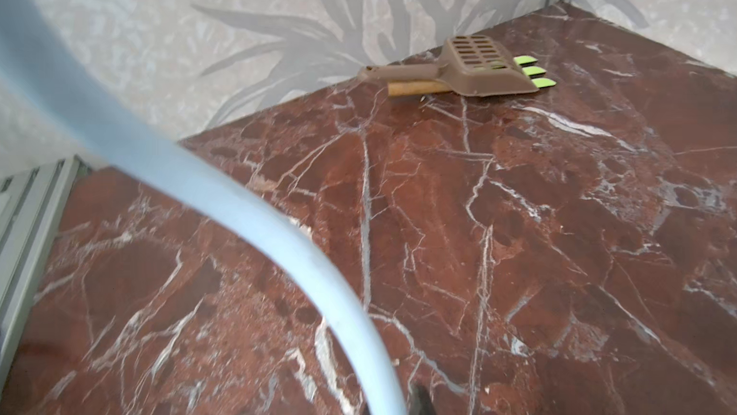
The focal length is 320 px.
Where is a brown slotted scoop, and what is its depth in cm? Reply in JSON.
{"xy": [475, 70], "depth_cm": 33.5}
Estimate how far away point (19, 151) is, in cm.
38.5
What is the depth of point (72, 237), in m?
0.322
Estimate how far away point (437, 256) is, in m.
0.255
